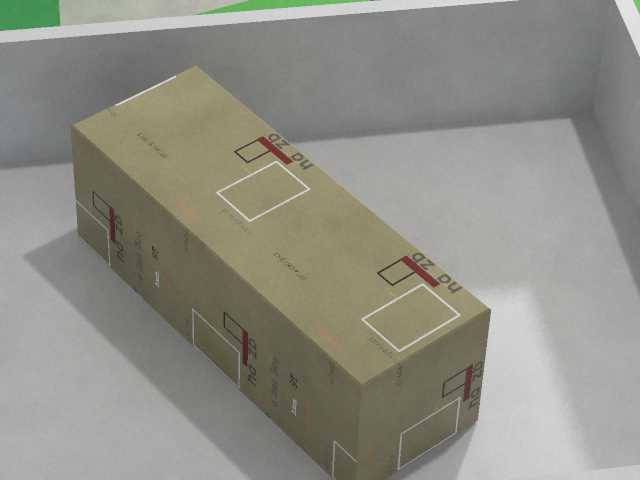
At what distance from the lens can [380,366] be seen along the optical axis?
0.825 metres

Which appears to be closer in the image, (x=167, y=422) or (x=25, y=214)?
(x=167, y=422)

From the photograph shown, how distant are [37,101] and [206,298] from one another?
154mm

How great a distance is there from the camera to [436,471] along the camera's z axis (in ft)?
2.877

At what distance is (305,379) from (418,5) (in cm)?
22.0

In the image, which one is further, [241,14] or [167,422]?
[241,14]

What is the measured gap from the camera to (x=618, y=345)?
93.2 centimetres

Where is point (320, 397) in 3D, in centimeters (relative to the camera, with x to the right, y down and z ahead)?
(0.0, 6.3, 84.8)

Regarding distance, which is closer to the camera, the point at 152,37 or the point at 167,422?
the point at 167,422

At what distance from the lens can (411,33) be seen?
3.264ft

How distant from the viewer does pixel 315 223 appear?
2.896ft

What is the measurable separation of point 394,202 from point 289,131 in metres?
0.068

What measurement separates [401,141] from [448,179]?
0.113 feet

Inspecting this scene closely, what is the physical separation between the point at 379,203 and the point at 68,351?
0.169m

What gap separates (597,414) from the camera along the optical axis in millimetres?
902

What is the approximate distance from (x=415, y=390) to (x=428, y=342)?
0.077 ft

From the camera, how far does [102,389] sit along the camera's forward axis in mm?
904

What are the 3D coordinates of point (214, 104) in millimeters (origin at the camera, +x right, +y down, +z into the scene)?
(-47, -60, 936)

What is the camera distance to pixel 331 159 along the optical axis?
1016 mm

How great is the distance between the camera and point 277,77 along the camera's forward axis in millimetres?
1000

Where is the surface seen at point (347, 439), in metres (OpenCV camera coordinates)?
(0.011, 0.080, 0.846)
